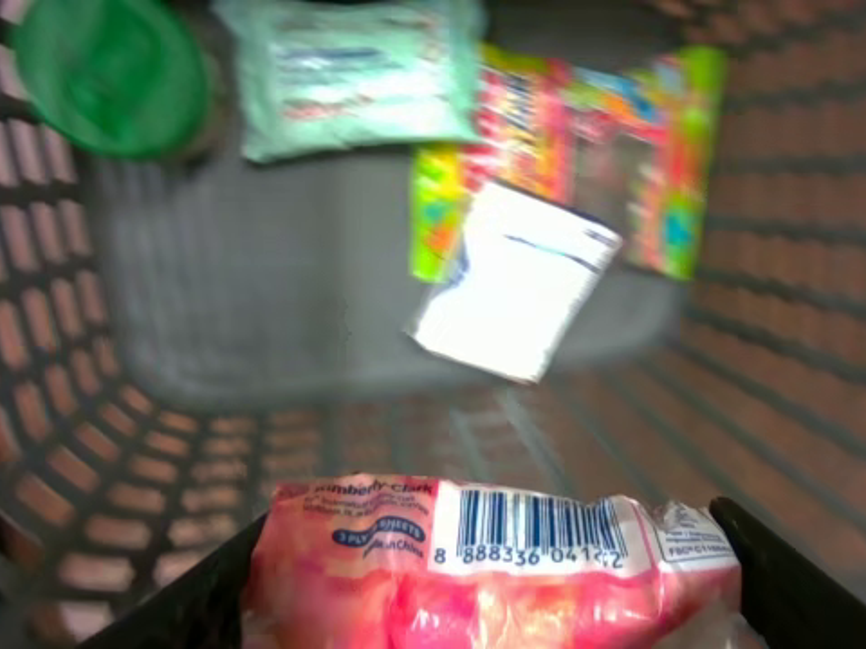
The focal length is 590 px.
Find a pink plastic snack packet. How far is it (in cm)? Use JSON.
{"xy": [405, 561], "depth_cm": 7.0}
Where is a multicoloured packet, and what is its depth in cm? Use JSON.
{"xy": [598, 137], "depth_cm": 34.3}
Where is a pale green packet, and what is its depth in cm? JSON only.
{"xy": [356, 71], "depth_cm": 29.6}
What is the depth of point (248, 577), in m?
0.069
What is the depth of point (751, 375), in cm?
34.2
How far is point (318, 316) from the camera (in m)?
0.352
